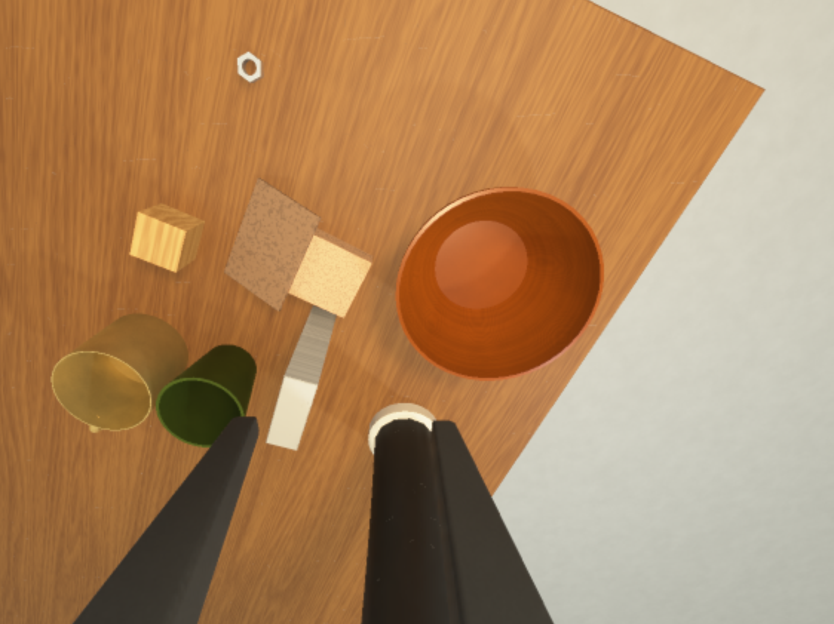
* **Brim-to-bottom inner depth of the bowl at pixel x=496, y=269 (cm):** 7.8 cm
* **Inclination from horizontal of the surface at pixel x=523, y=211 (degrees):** 56°
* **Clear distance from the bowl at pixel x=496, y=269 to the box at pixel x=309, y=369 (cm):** 7.3 cm
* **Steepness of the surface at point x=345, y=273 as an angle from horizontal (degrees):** 0°
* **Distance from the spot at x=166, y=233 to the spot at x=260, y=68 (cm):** 16.7 cm
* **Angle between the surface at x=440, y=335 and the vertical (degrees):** 28°
